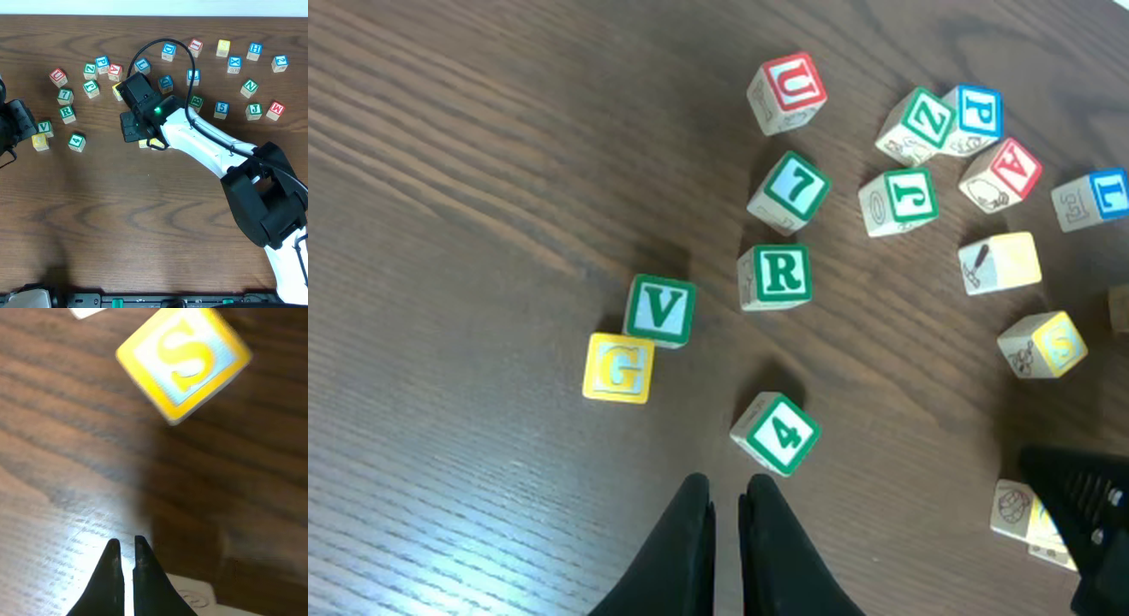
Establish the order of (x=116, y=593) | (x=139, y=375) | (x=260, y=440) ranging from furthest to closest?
(x=260, y=440) > (x=139, y=375) > (x=116, y=593)

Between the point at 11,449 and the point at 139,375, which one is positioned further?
the point at 11,449

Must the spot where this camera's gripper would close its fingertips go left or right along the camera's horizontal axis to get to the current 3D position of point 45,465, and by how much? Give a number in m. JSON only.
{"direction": "left", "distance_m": 0.038}

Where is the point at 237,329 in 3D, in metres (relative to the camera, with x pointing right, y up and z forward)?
(0.033, 0.052, 0.114)

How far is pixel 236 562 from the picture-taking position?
12.0 cm

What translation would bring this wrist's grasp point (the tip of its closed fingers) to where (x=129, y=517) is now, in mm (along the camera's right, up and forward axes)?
(1, 10, 28)

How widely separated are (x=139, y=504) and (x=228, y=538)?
39 millimetres

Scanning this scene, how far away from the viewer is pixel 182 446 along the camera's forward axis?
0.388 ft

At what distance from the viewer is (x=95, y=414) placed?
0.393ft

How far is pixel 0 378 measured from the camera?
122 mm

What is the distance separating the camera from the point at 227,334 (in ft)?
0.28

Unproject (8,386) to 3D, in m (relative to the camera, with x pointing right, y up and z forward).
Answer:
(-0.068, 0.035, 0.122)

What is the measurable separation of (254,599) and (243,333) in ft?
0.35

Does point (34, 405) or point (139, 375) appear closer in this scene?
point (139, 375)

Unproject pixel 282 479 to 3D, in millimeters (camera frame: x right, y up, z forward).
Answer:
(50, -7, 116)

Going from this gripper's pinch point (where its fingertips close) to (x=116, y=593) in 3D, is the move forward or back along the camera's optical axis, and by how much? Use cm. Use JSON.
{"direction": "back", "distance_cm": 3.2}

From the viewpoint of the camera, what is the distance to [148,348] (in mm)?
87

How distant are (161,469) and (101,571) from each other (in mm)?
58

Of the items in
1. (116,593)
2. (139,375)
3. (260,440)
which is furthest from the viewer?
(260,440)

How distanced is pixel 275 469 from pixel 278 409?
2.4 cm

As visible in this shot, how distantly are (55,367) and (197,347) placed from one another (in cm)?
6.7

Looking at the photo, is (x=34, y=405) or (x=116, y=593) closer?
(x=116, y=593)

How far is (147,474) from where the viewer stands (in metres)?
0.12

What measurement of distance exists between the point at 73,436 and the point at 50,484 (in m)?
0.03

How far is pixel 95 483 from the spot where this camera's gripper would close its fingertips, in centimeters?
4.0

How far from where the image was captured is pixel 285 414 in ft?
0.38

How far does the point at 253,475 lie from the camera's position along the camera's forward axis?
0.12 metres
